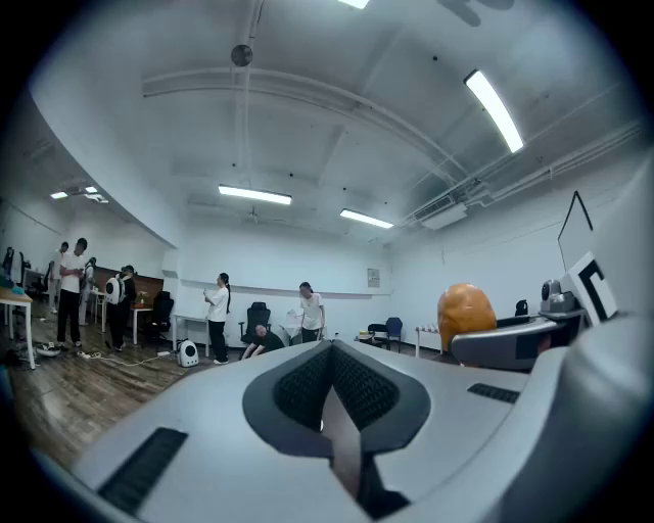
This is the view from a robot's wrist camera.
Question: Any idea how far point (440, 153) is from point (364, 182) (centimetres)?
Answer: 157.6 centimetres

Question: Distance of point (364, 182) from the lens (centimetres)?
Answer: 300.2 centimetres

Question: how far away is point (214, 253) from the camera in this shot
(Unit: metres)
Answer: 3.361 metres

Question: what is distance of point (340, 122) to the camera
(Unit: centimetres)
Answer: 175.7 centimetres

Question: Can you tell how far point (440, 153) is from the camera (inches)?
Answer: 79.9 inches

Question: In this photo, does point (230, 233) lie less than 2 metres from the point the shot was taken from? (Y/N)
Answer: N

